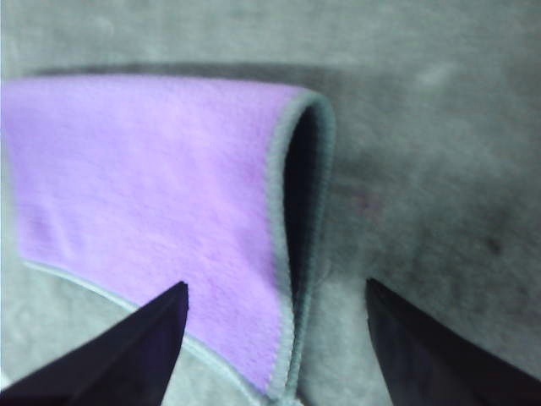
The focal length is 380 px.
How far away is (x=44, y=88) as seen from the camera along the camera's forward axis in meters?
0.206

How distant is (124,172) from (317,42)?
0.352 feet

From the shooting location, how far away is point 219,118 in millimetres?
126

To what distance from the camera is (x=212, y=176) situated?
0.136m

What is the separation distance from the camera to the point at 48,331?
11.70 inches

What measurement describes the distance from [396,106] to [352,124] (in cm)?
1.5

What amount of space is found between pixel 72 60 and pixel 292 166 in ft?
0.537

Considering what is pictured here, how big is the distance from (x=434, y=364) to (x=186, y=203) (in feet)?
0.355

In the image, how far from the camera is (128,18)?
183 mm

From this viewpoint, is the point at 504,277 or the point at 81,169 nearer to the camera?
the point at 504,277

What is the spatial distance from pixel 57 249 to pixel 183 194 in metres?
0.127

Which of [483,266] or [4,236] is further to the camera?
[4,236]

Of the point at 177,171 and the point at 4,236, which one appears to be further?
the point at 4,236

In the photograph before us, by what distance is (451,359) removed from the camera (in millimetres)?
78

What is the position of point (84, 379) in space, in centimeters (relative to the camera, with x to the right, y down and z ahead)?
(-3.6, 3.3, 7.1)

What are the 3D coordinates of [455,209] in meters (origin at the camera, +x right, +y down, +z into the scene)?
(0.049, 0.002, 0.106)

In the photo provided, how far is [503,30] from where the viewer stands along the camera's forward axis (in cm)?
9.4

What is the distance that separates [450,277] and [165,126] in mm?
111

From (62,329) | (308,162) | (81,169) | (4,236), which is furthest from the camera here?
(4,236)

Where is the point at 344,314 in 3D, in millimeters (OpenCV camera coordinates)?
(23, 39, 132)

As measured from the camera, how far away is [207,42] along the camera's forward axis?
0.505ft

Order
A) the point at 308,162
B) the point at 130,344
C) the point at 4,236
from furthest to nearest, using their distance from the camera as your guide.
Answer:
the point at 4,236 > the point at 308,162 > the point at 130,344

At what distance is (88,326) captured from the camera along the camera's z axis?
0.254 meters
